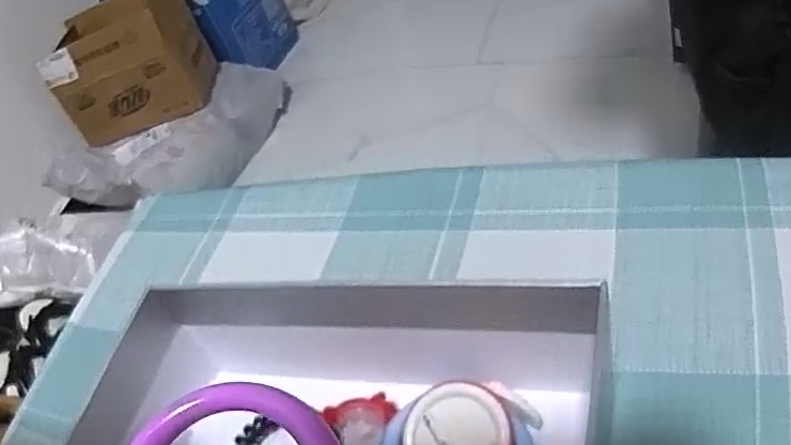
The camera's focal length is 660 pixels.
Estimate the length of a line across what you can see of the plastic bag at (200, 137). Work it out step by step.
True size ≈ 44.1 cm
Edges: (85, 201), (287, 91)
Size in the image = √((287 - 85)² + (201 - 91)²) = 230 px
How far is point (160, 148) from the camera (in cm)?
109.7
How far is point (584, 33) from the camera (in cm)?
110.3
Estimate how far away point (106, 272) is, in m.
0.393
